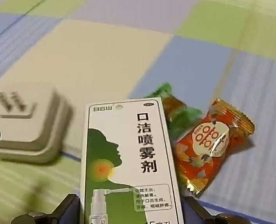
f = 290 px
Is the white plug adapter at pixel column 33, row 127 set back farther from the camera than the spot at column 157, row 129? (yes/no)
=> yes
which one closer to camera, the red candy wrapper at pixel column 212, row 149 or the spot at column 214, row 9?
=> red candy wrapper at pixel column 212, row 149
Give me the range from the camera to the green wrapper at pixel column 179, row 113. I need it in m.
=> 0.215
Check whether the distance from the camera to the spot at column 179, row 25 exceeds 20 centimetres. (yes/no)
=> yes
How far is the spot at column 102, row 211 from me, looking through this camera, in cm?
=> 13.1
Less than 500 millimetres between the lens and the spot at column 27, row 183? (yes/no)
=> yes
